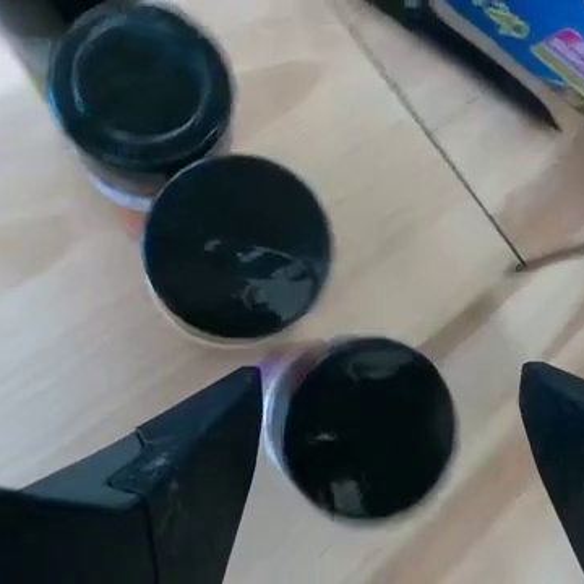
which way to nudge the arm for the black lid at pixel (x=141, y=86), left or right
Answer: left
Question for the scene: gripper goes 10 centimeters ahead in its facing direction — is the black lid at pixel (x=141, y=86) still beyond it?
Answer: no
